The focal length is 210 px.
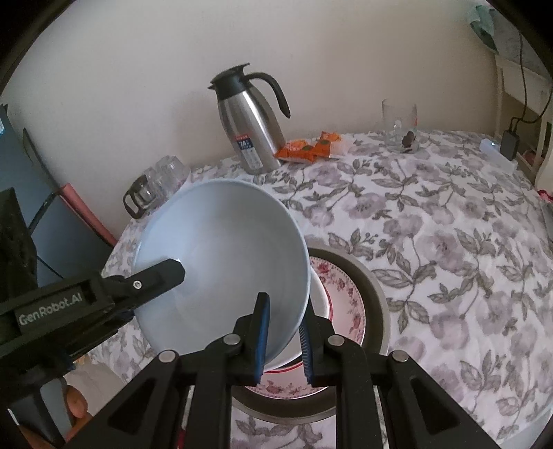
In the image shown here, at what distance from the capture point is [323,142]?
43.8 centimetres

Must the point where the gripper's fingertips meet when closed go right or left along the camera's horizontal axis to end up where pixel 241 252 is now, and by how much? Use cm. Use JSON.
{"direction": "left", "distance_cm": 2.7}

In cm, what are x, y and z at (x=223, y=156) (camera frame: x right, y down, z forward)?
(-20.0, -30.4, 68.1)

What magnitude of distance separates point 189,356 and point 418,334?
9.75 inches

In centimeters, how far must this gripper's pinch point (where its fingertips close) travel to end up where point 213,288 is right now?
5.3

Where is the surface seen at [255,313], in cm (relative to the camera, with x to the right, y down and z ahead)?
(-1.2, 3.2, 9.4)

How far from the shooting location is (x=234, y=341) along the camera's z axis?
74mm

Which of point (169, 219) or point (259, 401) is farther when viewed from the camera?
point (259, 401)

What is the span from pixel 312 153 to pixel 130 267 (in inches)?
22.28

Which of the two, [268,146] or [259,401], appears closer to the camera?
[259,401]

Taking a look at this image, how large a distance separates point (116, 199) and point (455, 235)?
4.714 feet

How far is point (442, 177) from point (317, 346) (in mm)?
427

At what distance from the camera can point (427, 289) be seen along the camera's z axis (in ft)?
0.738

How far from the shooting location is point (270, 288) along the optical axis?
13.1 cm

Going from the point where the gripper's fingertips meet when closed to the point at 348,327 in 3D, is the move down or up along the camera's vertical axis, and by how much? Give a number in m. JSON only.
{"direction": "down", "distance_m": 0.060}

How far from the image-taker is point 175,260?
13.3 centimetres

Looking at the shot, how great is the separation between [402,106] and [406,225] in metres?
0.264

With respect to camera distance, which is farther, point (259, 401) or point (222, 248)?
point (259, 401)

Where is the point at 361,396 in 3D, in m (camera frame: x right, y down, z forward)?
(0.023, 0.044, 0.046)

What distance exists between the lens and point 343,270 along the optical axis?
0.258 metres

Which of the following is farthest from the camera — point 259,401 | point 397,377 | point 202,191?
point 259,401

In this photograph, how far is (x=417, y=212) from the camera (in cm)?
29.6

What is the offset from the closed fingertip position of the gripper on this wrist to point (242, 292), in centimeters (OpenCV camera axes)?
(-2.8, -0.2, 1.3)

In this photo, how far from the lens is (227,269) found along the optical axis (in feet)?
0.483

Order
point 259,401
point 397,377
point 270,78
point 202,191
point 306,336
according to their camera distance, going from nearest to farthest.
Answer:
1. point 397,377
2. point 306,336
3. point 202,191
4. point 259,401
5. point 270,78

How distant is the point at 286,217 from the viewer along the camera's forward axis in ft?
0.361

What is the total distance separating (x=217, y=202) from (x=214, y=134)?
614 mm
